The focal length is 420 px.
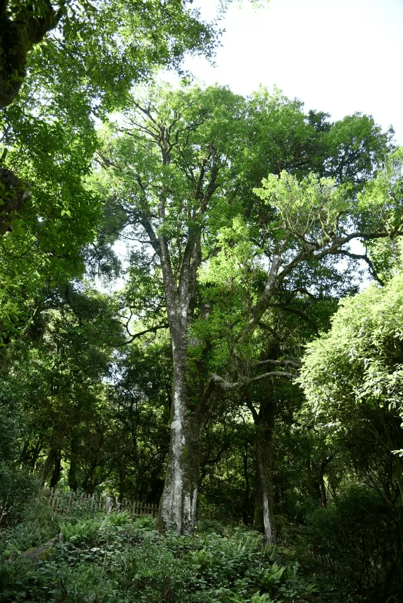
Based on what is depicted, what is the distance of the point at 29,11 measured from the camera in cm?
396

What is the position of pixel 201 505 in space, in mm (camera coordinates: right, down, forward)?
(17, 11164, 22891)

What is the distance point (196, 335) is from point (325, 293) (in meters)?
6.30

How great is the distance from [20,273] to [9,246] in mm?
1228

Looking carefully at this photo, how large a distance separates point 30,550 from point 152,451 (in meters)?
14.8

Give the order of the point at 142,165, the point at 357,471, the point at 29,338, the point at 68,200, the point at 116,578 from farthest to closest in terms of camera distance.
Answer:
the point at 29,338
the point at 142,165
the point at 357,471
the point at 68,200
the point at 116,578

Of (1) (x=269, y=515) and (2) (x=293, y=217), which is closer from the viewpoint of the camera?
(2) (x=293, y=217)

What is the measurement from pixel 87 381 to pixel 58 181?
1495cm

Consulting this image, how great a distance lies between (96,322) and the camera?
15383 millimetres

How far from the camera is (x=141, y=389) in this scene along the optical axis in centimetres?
2058

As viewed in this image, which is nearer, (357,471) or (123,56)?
(123,56)

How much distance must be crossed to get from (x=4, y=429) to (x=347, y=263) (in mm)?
12501

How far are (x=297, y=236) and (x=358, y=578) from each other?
27.1 feet

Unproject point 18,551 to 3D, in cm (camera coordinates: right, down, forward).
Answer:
(-260, 356, 597)

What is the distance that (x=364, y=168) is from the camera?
14.6 meters

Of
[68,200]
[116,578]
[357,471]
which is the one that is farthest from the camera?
[357,471]

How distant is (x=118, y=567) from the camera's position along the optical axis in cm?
592

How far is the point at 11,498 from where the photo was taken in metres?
11.0

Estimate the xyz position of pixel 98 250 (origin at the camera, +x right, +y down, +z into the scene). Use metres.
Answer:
(-4.16, -2.06, 16.94)

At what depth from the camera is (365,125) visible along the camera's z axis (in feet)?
45.5

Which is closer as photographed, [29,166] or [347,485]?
[29,166]

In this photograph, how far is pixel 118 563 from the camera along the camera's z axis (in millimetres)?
6086

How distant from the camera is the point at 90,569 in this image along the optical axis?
5.24m
